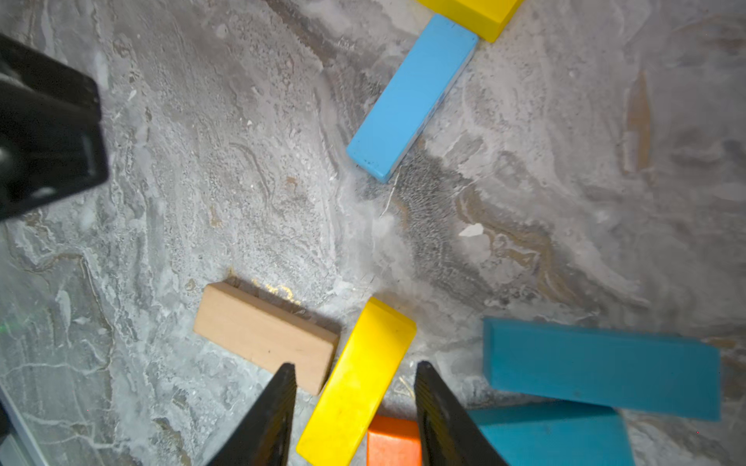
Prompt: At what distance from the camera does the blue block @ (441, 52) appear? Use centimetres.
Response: 14.2 centimetres.

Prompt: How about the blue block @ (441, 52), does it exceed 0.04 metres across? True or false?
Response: False

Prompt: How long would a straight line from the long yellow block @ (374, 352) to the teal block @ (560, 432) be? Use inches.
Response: Looks like 3.6 inches.

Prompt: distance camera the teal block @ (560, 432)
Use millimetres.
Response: Roughly 122 millimetres from the viewpoint.

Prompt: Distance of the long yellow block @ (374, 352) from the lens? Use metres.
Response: It's 0.140 metres away.

